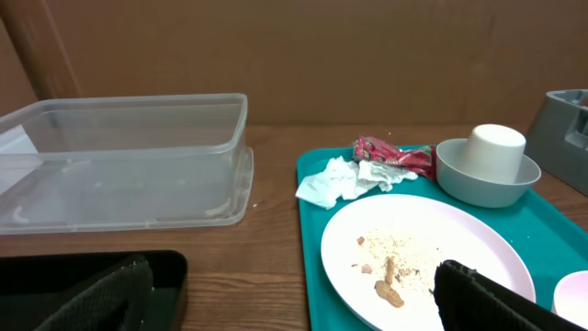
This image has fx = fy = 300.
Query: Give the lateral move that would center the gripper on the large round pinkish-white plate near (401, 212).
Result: Right by 12 cm.
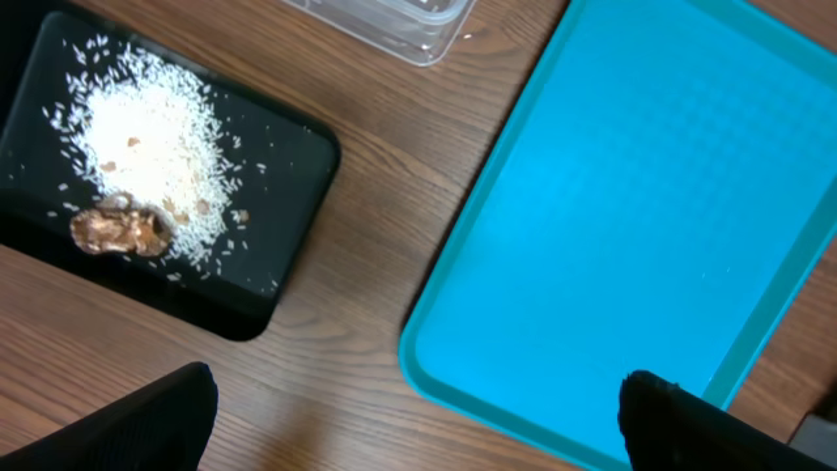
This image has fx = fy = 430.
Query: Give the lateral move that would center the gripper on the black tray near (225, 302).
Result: Left by 17 cm.
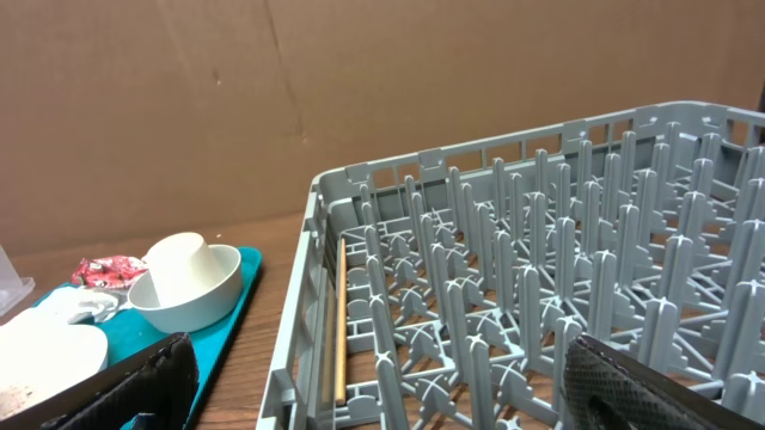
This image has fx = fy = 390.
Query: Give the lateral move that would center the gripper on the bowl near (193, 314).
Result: Left by 19 cm.
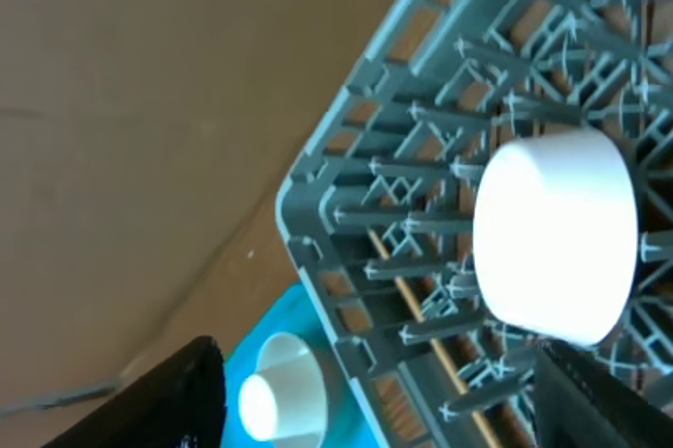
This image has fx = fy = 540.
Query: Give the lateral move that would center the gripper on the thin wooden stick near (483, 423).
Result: Right by 8 cm.
